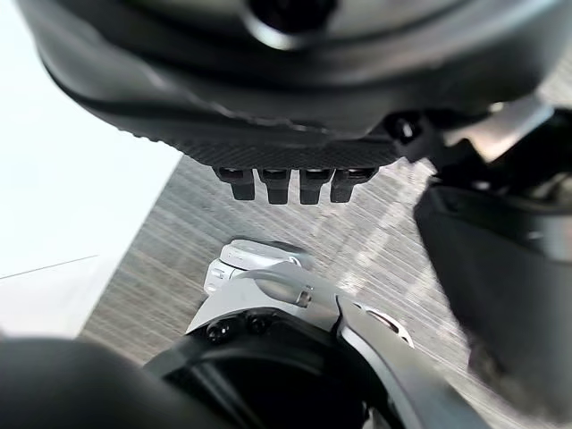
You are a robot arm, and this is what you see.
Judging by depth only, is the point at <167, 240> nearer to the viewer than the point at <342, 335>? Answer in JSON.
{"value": false}

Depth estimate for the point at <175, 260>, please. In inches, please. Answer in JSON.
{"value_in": 23.2}

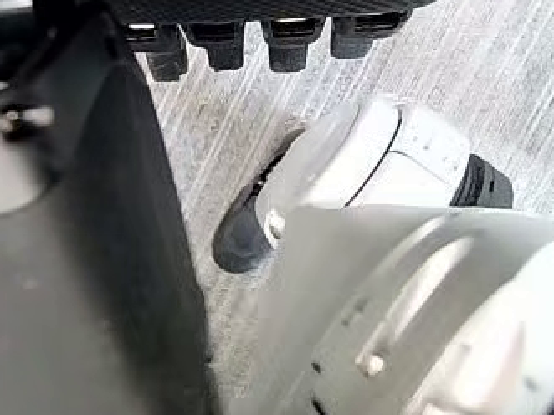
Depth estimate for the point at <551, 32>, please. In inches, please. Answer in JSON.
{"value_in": 21.7}

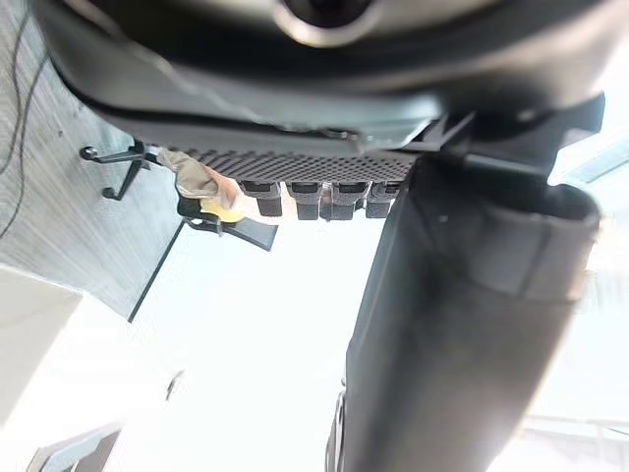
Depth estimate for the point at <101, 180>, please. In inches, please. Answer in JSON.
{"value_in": 57.1}

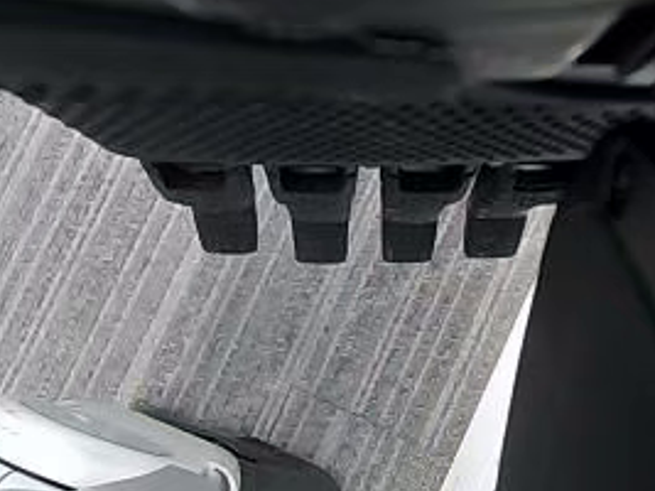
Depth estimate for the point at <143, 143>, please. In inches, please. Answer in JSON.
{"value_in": 3.4}

